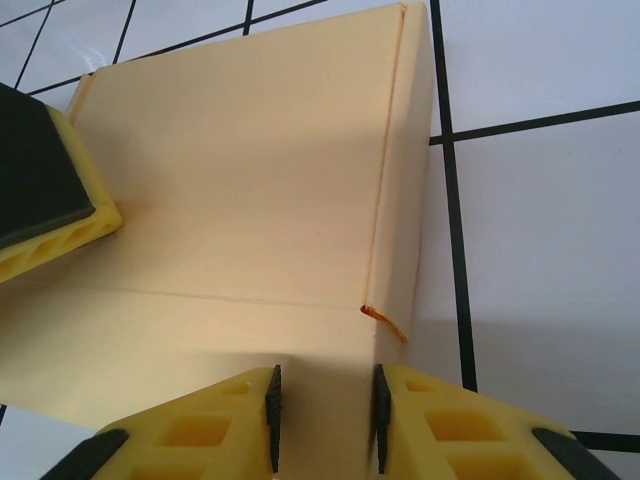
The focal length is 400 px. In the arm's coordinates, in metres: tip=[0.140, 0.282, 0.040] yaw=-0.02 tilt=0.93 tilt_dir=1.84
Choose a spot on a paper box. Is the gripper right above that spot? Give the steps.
Paper box: pixel (261, 159)
Spot straight below the gripper: (328, 390)
Error right in the image ≈ -0.019 m
Error up in the image ≈ 0.069 m
Image right, in the arm's axes = (cos(yaw), sin(yaw)) = (cos(-0.02), sin(-0.02)) = (1.000, -0.020)
Image up, in the arm's axes = (-sin(yaw), cos(yaw)) = (0.020, 1.000)
Move = error right × image right + error up × image up = -0.019 × (1.000, -0.020) + 0.069 × (0.020, 1.000) = (-0.018, 0.069) m
Goal = tip + move = (0.140, 0.282) + (-0.018, 0.069) = (0.122, 0.351) m
Length of the move = √((-0.018)² + 0.069²) = 0.071 m
Lined up (within 0.02 m)? 0.071 ≥ 0.02, so no
